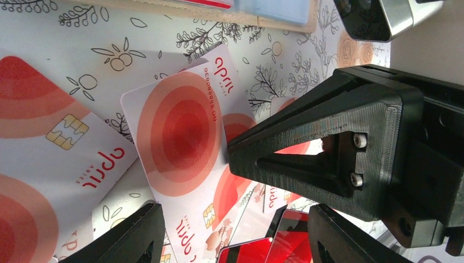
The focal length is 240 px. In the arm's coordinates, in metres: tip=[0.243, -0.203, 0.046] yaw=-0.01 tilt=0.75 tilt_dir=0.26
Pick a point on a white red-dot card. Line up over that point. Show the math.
White red-dot card: at (67, 156)
Where the gripper would land: (191, 186)
Error right in the picture ≈ -0.048 m
Error up in the picture ≈ 0.028 m
Picture right, in the arm's axes = (cos(yaw), sin(yaw)) = (cos(-0.01), sin(-0.01)) = (1.000, -0.010)
Picture up, in the arm's axes = (-sin(yaw), cos(yaw)) = (0.010, 1.000)
Move = error right × picture right + error up × picture up = -0.048 × (1.000, -0.010) + 0.028 × (0.010, 1.000) = (-0.048, 0.028) m
Goal = tip + move = (0.243, -0.203) + (-0.048, 0.028) = (0.195, -0.175) m
Distance to move = √((-0.048)² + 0.028²) = 0.056 m
Lined up already (within 0.02 m)? 0.056 ≥ 0.02, so no
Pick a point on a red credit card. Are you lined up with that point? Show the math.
Red credit card: at (290, 249)
Where the gripper would land: (191, 186)
Error right in the picture ≈ 0.097 m
Error up in the picture ≈ -0.099 m
Picture right, in the arm's axes = (cos(yaw), sin(yaw)) = (cos(-0.01), sin(-0.01)) = (1.000, -0.010)
Picture up, in the arm's axes = (-sin(yaw), cos(yaw)) = (0.010, 1.000)
Move = error right × picture right + error up × picture up = 0.097 × (1.000, -0.010) + (-0.099) × (0.010, 1.000) = (0.096, -0.100) m
Goal = tip + move = (0.243, -0.203) + (0.096, -0.100) = (0.339, -0.303) m
Distance to move = √(0.096² + (-0.100)²) = 0.139 m
Lined up (within 0.02 m)? 0.139 ≥ 0.02, so no
